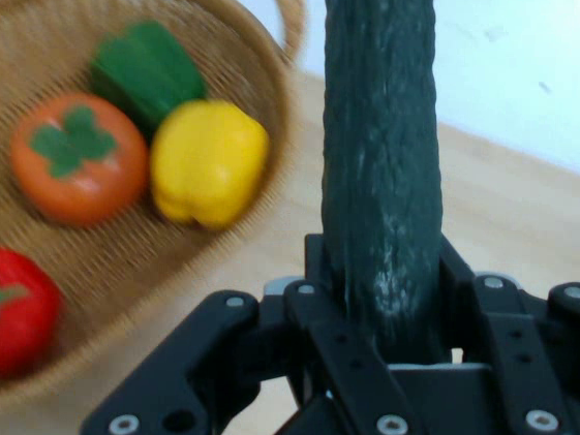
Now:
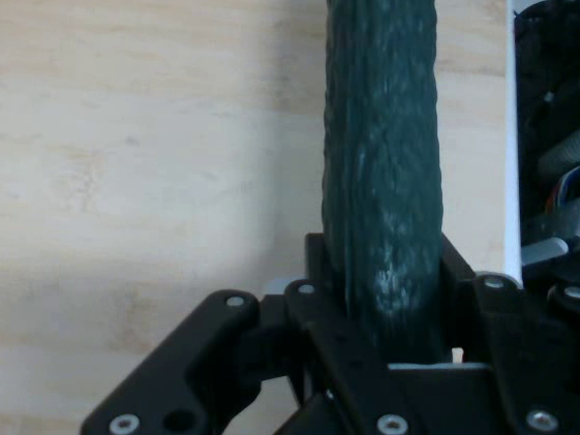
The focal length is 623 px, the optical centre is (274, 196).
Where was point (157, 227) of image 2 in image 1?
hidden
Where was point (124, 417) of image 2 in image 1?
on the gripper
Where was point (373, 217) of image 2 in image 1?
moved
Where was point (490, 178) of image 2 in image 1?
out of view
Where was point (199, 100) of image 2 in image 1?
hidden
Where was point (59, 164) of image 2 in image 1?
hidden
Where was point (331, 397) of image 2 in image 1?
on the gripper
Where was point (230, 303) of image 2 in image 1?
on the gripper
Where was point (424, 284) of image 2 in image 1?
moved
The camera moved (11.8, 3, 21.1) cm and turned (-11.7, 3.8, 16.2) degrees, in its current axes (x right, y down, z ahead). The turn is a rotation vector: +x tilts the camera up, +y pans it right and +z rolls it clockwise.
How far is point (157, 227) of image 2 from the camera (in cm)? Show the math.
In image 1: hidden, so can't triangulate
Depth by eye ≈ 23.2 cm
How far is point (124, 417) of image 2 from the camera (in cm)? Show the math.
In image 1: it moves with the camera, so can't triangulate
Depth by eye ≈ 10.4 cm
